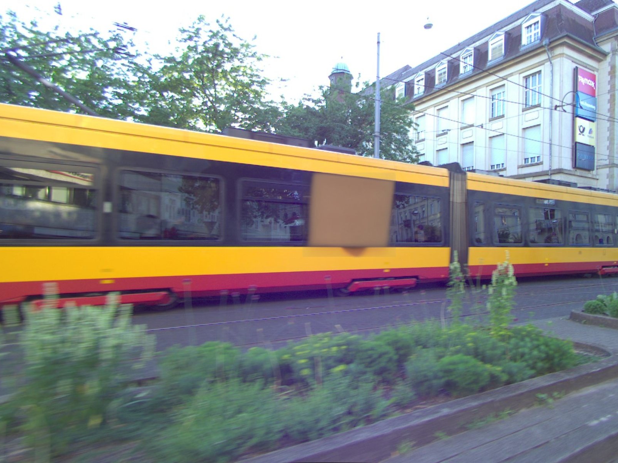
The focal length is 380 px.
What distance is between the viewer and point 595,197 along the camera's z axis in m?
14.1

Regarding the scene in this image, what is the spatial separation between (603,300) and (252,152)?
707 cm

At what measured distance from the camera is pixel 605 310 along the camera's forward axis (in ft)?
19.5

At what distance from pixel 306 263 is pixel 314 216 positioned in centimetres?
101

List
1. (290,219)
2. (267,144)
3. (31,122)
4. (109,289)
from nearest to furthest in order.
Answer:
(31,122), (109,289), (267,144), (290,219)

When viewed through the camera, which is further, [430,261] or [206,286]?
[430,261]

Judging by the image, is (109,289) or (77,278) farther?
(109,289)

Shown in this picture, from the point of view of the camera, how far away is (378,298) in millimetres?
8588

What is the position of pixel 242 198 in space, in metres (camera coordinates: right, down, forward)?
(-1.30, -0.62, 7.60)

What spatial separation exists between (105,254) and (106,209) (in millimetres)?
735

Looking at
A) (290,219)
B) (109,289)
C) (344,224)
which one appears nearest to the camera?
(109,289)

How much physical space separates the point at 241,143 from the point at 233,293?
3221mm

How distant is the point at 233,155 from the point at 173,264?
2299mm

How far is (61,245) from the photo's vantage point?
6.23 meters

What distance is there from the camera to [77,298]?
249 inches

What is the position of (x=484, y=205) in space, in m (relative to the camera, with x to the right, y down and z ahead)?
(5.33, -0.77, 11.24)

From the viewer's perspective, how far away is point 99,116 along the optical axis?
21.6 ft

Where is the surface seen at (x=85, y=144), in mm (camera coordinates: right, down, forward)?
(-3605, -1351, 6365)

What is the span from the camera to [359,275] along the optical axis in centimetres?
894

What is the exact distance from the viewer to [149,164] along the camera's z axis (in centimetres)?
683

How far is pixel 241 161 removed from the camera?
747cm

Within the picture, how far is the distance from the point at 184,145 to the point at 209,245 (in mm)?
1835

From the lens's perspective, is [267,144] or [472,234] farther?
[472,234]
